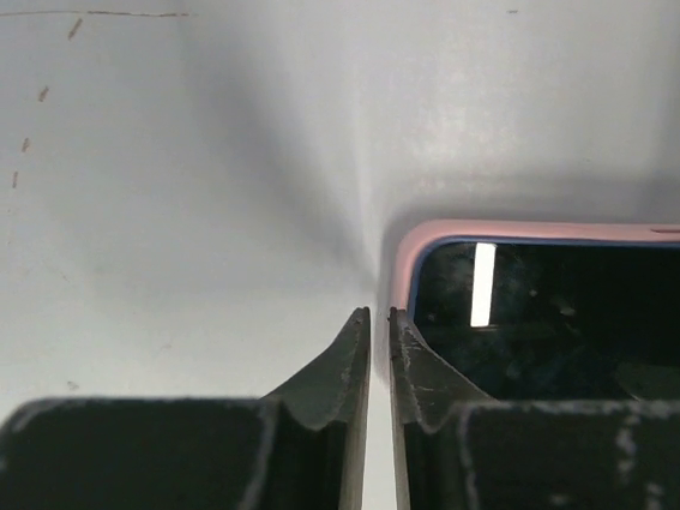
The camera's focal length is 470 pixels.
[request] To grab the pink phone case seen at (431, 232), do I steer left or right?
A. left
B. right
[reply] B. right
